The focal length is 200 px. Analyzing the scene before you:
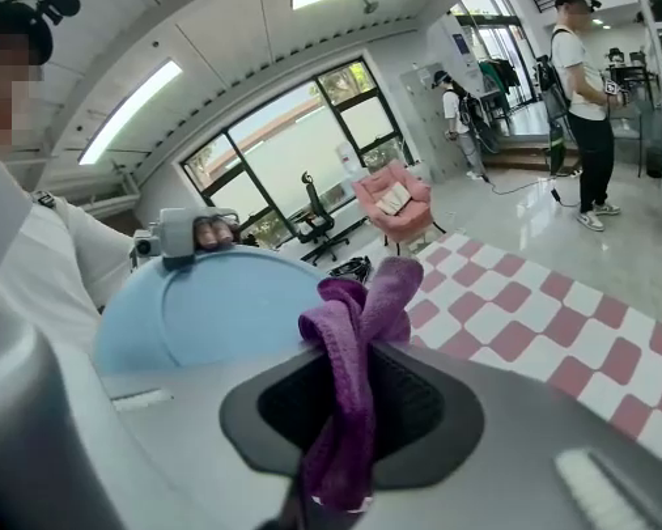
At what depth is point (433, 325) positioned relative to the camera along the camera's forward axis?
0.44 m

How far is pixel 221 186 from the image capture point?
3.02 m

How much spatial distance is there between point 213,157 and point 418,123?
3327 mm

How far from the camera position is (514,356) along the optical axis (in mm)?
270

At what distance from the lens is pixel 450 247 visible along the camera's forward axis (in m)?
0.59

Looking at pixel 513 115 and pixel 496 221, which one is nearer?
pixel 496 221

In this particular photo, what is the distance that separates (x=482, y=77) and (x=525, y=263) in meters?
4.55

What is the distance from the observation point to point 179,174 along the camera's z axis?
2.64m

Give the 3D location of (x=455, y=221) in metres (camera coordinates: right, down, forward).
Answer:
(1.371, -0.459, 1.881)

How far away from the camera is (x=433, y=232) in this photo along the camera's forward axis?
201.8 centimetres

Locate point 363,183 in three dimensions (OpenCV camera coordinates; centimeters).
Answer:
(34.5, -90.3, 206.3)

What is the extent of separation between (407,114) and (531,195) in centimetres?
216.6

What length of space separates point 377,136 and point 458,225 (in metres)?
2.25

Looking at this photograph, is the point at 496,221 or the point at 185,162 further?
the point at 185,162

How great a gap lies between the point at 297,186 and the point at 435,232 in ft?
7.62

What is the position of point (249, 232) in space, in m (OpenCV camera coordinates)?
(-1.447, -0.553, 3.383)

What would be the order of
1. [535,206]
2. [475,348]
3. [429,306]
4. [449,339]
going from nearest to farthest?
[475,348], [449,339], [429,306], [535,206]

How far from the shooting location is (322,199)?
337.4 cm

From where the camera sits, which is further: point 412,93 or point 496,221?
point 412,93

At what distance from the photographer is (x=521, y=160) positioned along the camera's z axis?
5.563ft

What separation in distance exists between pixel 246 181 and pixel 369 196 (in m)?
2.21

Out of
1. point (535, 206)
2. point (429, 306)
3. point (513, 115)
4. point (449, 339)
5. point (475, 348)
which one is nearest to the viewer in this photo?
point (475, 348)

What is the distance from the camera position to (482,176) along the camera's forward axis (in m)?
2.12
